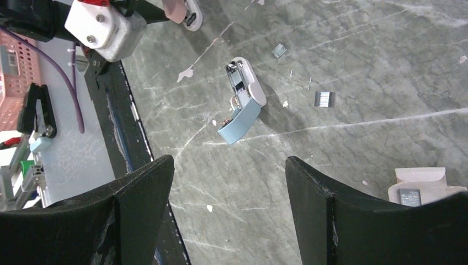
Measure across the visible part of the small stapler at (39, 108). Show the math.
Actual size ≈ 12.4 cm
Edge pixels: (36, 130), (44, 85)
Size in pixels = √((44 − 36)² + (130 − 85)²) = 46 px
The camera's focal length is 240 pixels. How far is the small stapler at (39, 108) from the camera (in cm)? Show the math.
Distance from the camera = focal length × actual size / size in pixels = 240 × 12.4 / 46 = 64.7 cm
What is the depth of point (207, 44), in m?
0.296
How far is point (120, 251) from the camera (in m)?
0.082
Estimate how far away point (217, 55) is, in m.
0.287
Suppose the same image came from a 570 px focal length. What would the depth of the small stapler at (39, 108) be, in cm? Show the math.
Distance from the camera = focal length × actual size / size in pixels = 570 × 12.4 / 46 = 153.7 cm
